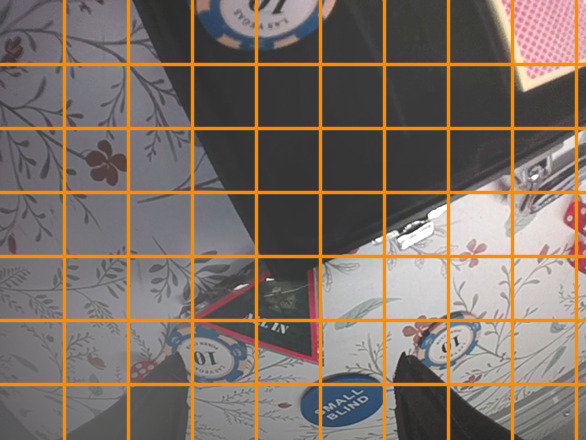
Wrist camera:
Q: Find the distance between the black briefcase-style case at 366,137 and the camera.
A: 0.093 metres
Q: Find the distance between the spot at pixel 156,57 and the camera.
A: 0.096 metres
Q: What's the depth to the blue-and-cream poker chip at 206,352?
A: 0.132 metres
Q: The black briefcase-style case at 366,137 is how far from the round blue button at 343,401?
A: 0.143 metres
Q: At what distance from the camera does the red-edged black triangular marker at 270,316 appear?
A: 0.122 metres
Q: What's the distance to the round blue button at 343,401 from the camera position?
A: 0.153 metres
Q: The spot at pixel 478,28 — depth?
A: 0.077 metres
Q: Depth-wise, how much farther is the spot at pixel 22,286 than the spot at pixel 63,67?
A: 0.032 metres
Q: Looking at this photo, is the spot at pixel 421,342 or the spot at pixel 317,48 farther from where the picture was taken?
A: The spot at pixel 421,342
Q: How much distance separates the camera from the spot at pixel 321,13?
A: 0.079 metres
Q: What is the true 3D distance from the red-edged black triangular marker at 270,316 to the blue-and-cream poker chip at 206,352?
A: 0.040 metres
